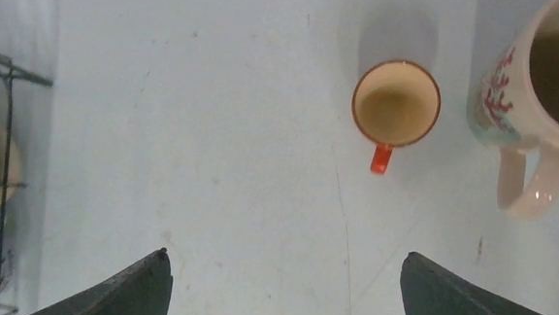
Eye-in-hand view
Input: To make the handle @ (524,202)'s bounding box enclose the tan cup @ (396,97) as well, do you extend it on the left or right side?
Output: left
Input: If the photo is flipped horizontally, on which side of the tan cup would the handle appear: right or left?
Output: left
